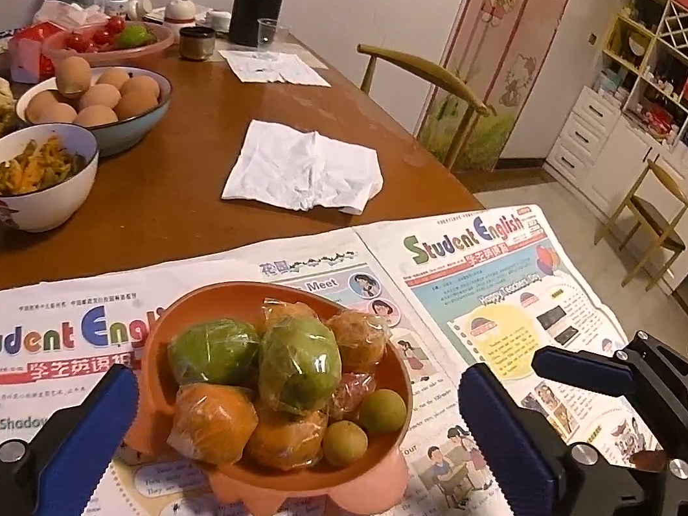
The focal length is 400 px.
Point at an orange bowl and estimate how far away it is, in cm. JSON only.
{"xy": [240, 301], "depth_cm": 25.8}
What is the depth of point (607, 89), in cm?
211.9
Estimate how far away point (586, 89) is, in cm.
219.8
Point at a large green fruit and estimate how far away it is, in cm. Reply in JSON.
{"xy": [302, 369], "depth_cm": 17.7}
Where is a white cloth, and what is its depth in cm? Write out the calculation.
Pixel: (284, 167)
Edge pixels: (238, 158), (382, 181)
Apparent span = sqrt((382 - 238)^2 + (181 - 158)^2) = 146 px
Actual span ≈ 16.0 cm
Distance from the camera = focal length * actual span / apparent span = 400 * 16.0 / 146 = 43.8 cm
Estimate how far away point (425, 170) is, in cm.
49.9
